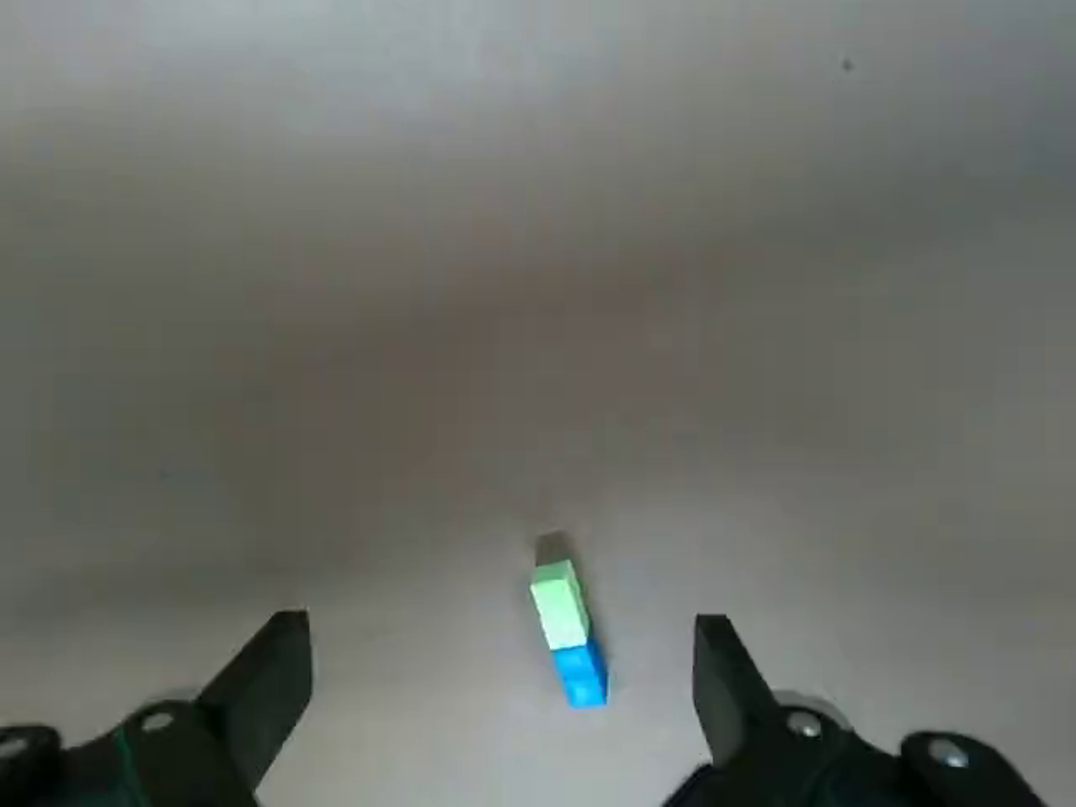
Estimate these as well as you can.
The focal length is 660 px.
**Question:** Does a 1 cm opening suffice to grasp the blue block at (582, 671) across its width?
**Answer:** Nope

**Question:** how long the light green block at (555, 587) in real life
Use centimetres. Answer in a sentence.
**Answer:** My estimate is 4.3 cm.

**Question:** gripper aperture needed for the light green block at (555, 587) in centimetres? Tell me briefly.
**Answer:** Just about 2.3 cm.

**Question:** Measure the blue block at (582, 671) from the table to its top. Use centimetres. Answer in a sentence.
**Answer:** I'd say 2.1 cm.

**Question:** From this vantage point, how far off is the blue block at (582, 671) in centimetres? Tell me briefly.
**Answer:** Depth: 34.0 cm.

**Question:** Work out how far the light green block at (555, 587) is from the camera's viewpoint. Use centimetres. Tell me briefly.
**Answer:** 33.2 cm.

